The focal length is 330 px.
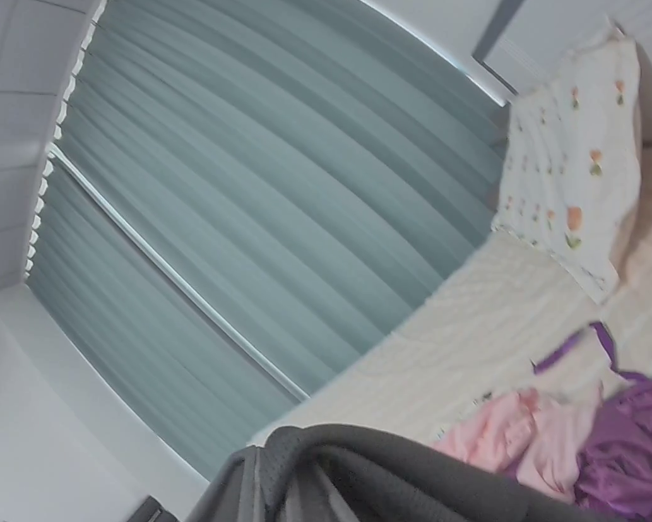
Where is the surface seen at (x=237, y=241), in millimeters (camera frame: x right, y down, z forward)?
(-478, -110, 1742)

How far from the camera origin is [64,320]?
7.887 ft

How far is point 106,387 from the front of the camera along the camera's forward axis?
2.418m

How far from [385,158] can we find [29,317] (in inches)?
130.65

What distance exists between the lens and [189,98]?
1.565 metres

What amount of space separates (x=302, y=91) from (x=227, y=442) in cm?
246.3

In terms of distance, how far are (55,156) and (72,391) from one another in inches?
79.01

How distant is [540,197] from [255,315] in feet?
4.998

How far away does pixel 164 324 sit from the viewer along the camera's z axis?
6.773 feet

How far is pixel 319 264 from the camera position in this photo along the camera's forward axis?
1.670 meters

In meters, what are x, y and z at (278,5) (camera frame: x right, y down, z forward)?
(-0.174, -1.226, 1.337)

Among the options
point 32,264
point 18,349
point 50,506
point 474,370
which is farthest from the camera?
point 32,264

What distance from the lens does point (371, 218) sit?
5.087 ft

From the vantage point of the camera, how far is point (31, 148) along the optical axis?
1.751 meters

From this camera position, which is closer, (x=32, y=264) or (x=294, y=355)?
(x=294, y=355)

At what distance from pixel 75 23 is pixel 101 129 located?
0.759 m

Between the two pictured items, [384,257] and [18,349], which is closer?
[384,257]

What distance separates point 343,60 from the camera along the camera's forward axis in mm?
1374

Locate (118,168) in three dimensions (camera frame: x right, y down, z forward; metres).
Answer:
(-1.297, -0.619, 1.790)

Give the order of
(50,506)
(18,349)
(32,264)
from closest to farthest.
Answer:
1. (50,506)
2. (18,349)
3. (32,264)

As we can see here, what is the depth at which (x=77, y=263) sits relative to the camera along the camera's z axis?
213.4 centimetres

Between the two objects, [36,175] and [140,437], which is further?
[140,437]

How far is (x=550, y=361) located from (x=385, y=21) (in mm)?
1421
